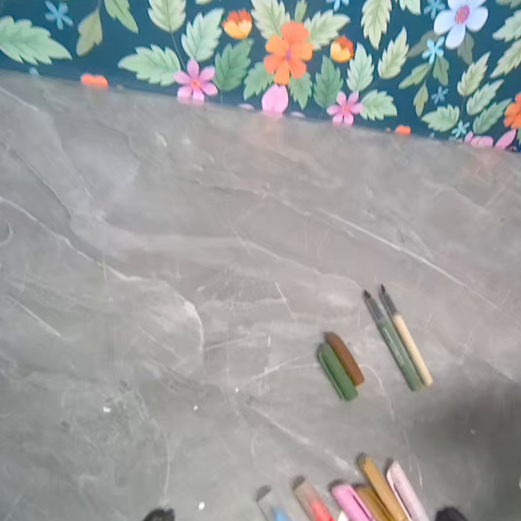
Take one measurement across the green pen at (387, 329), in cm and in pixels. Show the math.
Physical size ≈ 11.8 cm
Opposite edges: (368, 291), (417, 389)
Size in pixels = √((417 − 368)² + (389 − 291)²) = 110 px
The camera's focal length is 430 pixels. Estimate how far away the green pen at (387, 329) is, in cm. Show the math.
Depth = focal length × physical size / size in pixels = 430 × 11.8 / 110 = 46.1 cm
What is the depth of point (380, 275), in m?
0.54
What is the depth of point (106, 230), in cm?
43.8
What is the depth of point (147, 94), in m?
0.58
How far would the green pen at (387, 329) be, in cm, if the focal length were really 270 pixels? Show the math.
Depth = focal length × physical size / size in pixels = 270 × 11.8 / 110 = 29.0 cm
